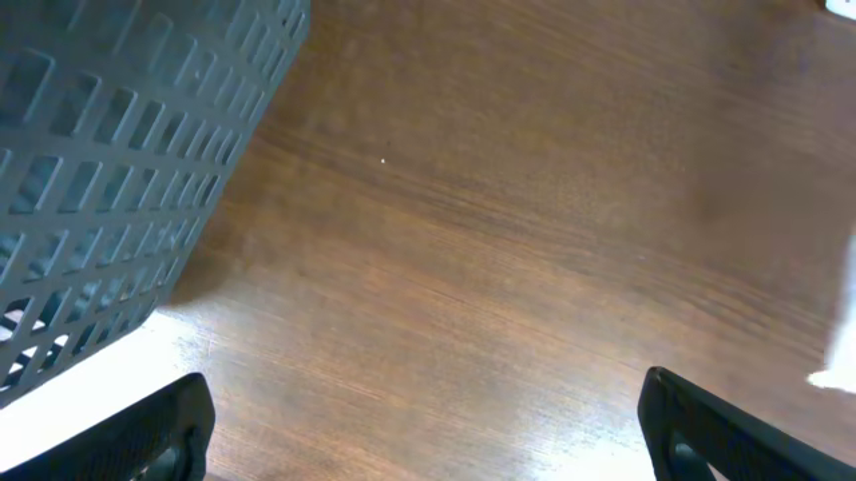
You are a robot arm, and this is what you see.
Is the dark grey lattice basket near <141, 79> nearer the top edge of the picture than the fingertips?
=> yes
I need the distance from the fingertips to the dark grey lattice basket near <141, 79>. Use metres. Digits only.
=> 0.201
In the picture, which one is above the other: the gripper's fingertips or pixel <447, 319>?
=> pixel <447, 319>
